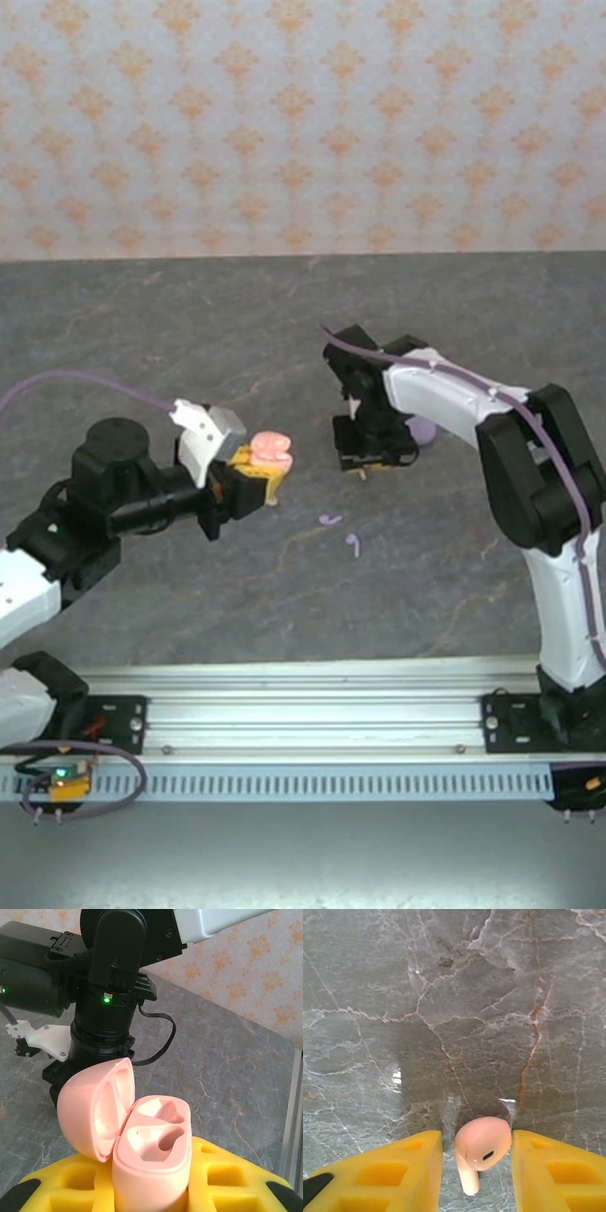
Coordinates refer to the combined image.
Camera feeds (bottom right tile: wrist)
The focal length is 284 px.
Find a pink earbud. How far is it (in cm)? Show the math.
Position in the image: (480, 1149)
Edge pixels: (456, 1135), (494, 1164)
Size in the image = √((494 − 456)² + (1164 − 1135)²) = 48 px
True size ≈ 1.5 cm
Distance from the camera = focal length × true size ÷ size in the image = 284 × 1.5 ÷ 48 = 8.9 cm
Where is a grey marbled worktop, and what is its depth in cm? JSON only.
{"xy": [531, 973], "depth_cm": 7.1}
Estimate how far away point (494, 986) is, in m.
0.073
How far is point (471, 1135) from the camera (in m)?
0.087
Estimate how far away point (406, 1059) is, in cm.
8.4
